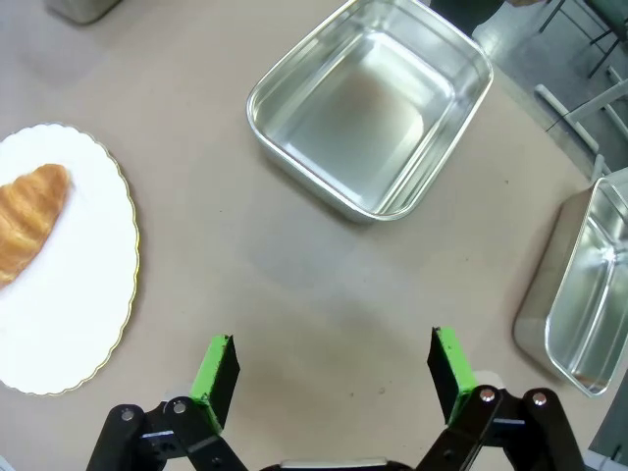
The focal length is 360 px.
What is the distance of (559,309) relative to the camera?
283mm

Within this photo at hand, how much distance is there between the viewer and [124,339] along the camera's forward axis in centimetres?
23.1

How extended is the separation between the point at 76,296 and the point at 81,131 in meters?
0.13

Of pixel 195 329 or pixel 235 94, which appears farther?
pixel 235 94

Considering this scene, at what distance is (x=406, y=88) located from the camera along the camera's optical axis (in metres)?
0.28

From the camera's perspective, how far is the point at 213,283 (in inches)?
9.68

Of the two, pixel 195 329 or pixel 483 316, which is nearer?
pixel 195 329

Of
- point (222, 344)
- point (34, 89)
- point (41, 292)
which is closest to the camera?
point (222, 344)

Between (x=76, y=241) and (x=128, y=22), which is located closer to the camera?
(x=76, y=241)

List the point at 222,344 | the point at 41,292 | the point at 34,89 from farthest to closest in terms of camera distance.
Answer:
the point at 34,89 > the point at 41,292 > the point at 222,344

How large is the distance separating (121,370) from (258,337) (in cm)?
11.1

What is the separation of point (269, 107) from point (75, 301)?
0.20m

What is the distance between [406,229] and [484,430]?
0.20 meters

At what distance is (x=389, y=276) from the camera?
0.864ft

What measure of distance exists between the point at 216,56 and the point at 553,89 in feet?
5.90

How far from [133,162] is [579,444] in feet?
1.72

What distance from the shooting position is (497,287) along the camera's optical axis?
275 mm

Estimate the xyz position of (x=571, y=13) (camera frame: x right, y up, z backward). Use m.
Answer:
(1.698, 1.518, -1.525)

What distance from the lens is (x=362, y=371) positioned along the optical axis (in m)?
0.25

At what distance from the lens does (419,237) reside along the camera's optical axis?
0.887ft

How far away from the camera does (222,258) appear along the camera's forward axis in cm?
24.9

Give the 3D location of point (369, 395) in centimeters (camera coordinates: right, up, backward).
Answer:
(4.2, -11.6, -25.0)

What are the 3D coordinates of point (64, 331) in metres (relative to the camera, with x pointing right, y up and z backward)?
(-0.190, -0.067, -0.217)
